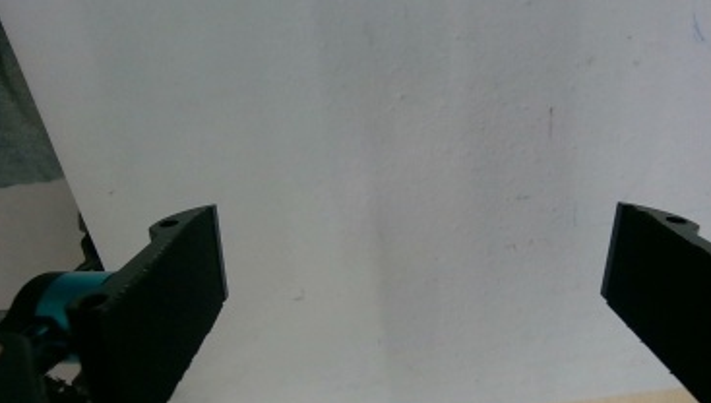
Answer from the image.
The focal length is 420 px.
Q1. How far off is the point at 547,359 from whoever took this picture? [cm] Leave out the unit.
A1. 24.5

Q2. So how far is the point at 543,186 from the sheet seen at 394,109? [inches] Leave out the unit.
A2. 3.3

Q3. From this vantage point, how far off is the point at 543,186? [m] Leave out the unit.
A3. 0.208

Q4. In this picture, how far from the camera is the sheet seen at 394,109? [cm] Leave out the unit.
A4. 19.5

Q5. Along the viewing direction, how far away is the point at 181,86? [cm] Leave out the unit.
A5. 19.2

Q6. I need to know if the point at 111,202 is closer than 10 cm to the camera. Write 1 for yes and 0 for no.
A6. 0

